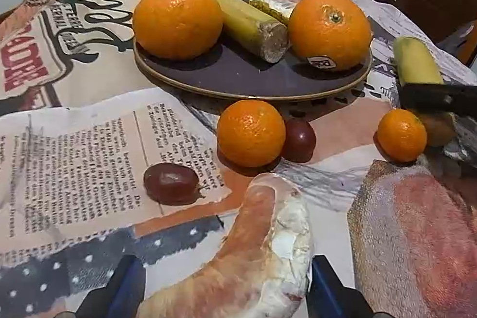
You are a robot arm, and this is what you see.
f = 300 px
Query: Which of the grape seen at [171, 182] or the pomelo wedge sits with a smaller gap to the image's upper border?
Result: the grape
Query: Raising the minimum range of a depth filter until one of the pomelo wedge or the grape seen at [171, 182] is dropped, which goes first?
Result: the pomelo wedge
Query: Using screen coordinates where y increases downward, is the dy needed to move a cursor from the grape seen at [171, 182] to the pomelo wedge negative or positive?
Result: positive
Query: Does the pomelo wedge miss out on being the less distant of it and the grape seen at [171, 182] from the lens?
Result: no
